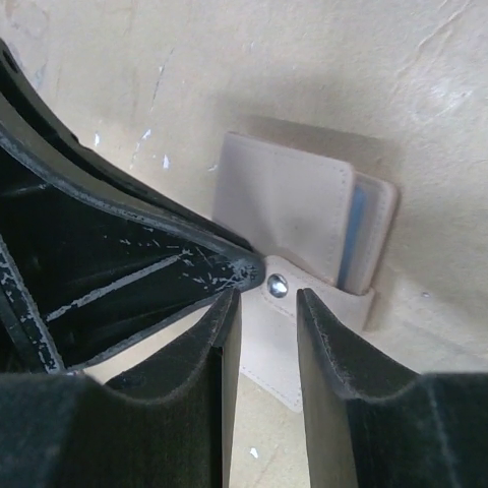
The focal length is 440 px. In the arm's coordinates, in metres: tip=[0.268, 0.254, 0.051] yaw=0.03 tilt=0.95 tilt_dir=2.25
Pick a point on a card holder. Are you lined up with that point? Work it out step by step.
Card holder: at (307, 208)
Going straight down, the gripper lands at: (317, 279)
Offset right in the image ~ -0.005 m
Offset up in the image ~ 0.027 m
Image right, in the arm's axes = (cos(yaw), sin(yaw)) = (cos(0.03), sin(0.03)) = (1.000, 0.030)
Image up, in the arm's axes = (-sin(yaw), cos(yaw)) = (-0.030, 1.000)
Move = offset right * image right + offset up * image up = -0.005 * (1.000, 0.030) + 0.027 * (-0.030, 1.000) = (-0.006, 0.027) m
Goal = tip + move = (0.268, 0.254) + (-0.006, 0.027) = (0.262, 0.281) m
Length of the move = sqrt((-0.006)**2 + 0.027**2) = 0.028 m
Lined up (within 0.02 m)? 0.028 >= 0.02, so no
